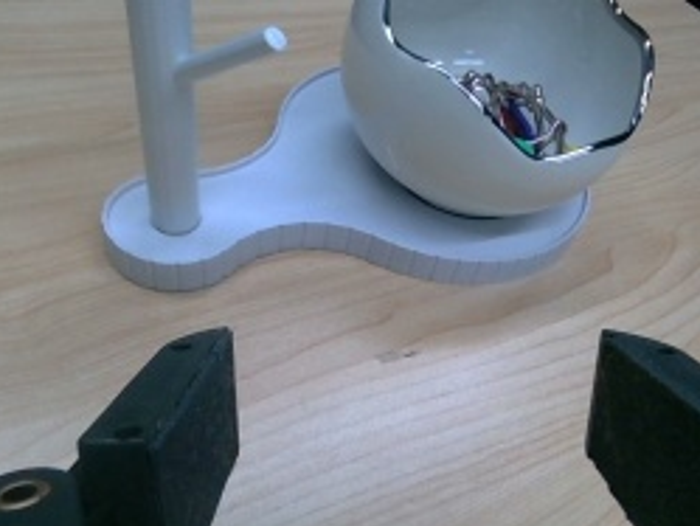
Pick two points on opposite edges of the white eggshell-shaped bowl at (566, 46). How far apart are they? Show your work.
Physical span: about 12.8 cm
Edges: (350, 108), (645, 108)
Apparent span = 645 - 350 = 295 px
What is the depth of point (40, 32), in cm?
34.2
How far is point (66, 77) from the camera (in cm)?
32.2
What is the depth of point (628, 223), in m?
0.336
